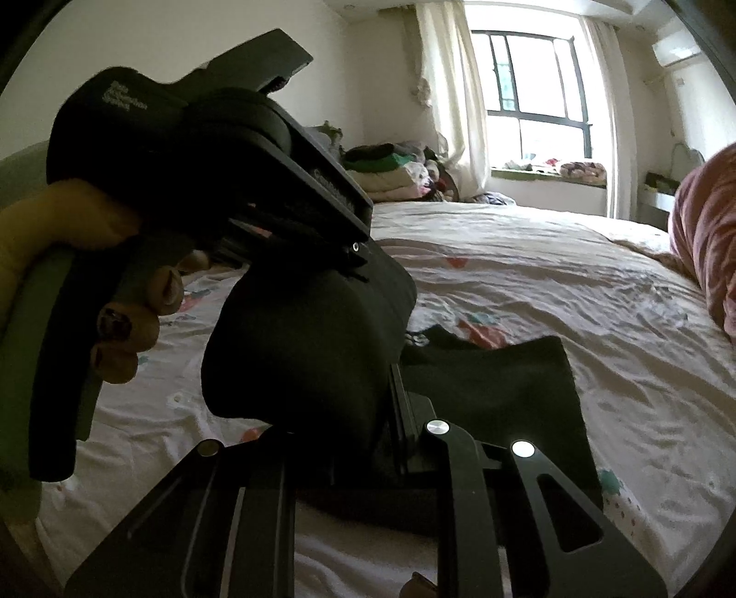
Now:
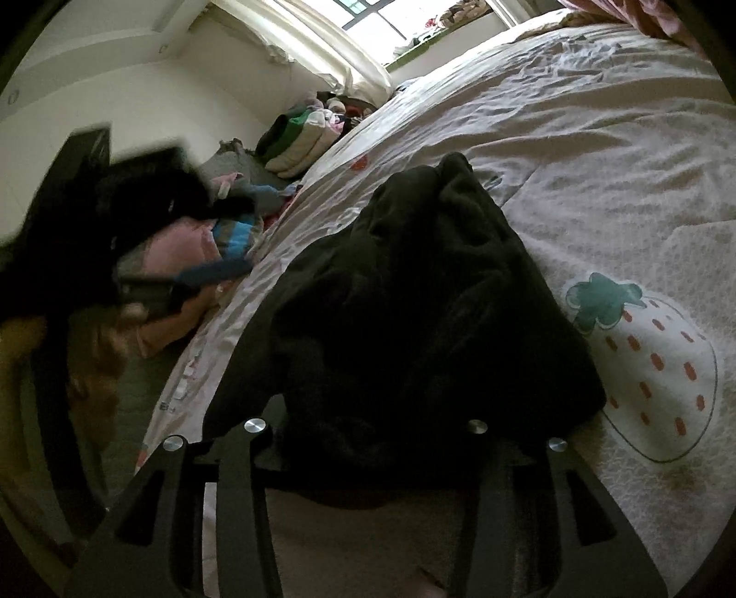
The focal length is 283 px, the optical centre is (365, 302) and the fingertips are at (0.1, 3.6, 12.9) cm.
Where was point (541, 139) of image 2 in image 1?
[608, 369]
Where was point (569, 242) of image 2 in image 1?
[601, 446]
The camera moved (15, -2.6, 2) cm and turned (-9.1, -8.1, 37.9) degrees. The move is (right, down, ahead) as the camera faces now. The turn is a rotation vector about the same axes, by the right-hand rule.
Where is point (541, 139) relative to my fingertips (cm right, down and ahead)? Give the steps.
Same point in image 1: (608, 369)
Lens distortion: too large to triangulate
Depth ~ 16.2 cm
Right of the camera ~ 13.7 cm
Down from the camera ~ -12.7 cm
Offset = (right, down, depth) - fingertips = (13.7, -12.7, 16.2) - (0.1, 3.6, 12.9) = (13.6, -16.3, 3.3) cm
Between the fingers? no
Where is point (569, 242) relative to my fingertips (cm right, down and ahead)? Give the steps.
Same point in image 1: (601, 446)
Lens distortion: too large to triangulate
Depth ~ 11.1 cm
Right of the camera ~ 10.1 cm
Down from the camera ~ -3.0 cm
Offset = (right, down, depth) - fingertips = (10.1, -3.0, 11.1) - (0.1, 3.6, 12.9) = (10.0, -6.6, -1.8) cm
Between the fingers? no
